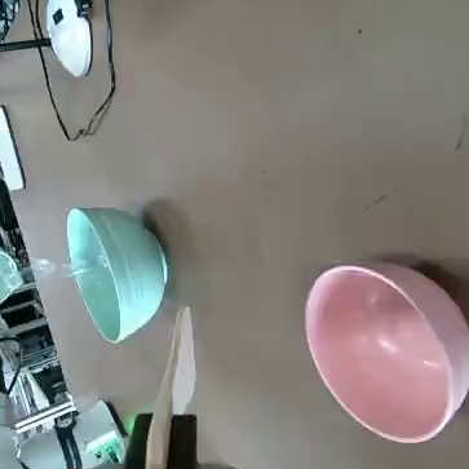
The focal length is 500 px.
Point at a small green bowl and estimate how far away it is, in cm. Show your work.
Location: (116, 257)
Edge pixels: (98, 208), (142, 326)
Span in the image = √((142 - 98)² + (326 - 208)²) = 126 px
Physical span ≈ 16.8 cm
Depth = focal length × physical span / span in the image = 500 × 16.8 / 126 = 66.7 cm
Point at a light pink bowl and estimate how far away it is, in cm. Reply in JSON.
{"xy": [390, 337], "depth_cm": 36.2}
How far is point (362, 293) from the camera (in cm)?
35.8
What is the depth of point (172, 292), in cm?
73.0
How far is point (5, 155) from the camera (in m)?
1.579
